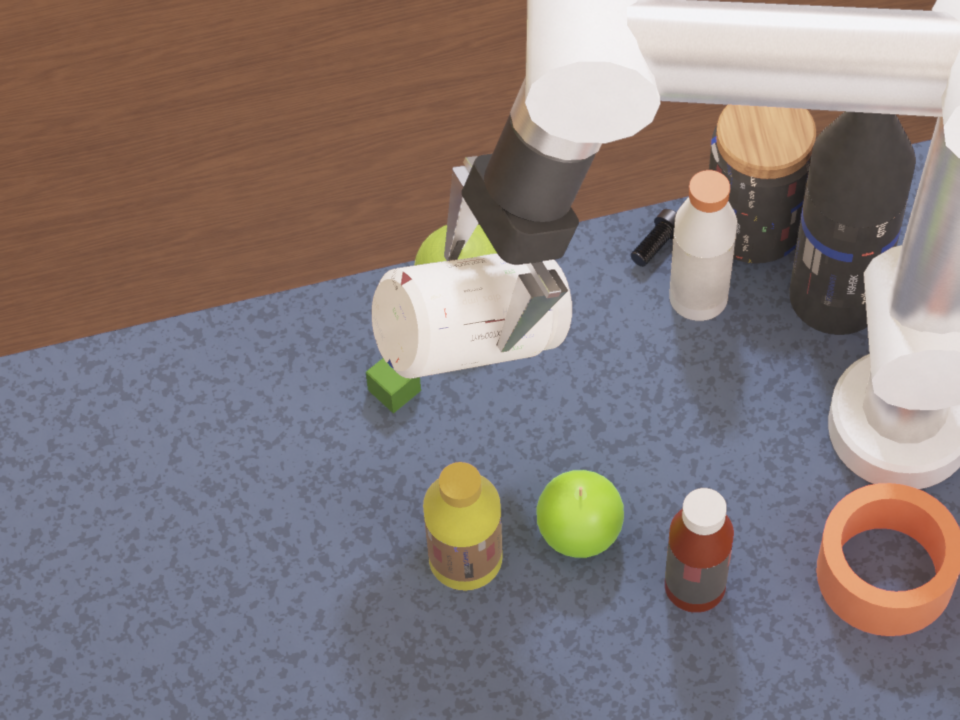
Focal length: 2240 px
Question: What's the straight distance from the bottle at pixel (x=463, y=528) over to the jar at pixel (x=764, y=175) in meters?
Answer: 0.37 metres

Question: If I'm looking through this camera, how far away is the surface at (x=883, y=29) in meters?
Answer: 1.36 metres

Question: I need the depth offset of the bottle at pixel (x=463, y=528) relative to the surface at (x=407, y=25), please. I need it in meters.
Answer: -1.33 metres

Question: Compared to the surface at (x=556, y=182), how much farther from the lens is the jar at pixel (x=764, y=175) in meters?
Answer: 0.24 metres

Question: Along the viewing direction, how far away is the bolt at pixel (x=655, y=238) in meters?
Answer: 1.82 metres

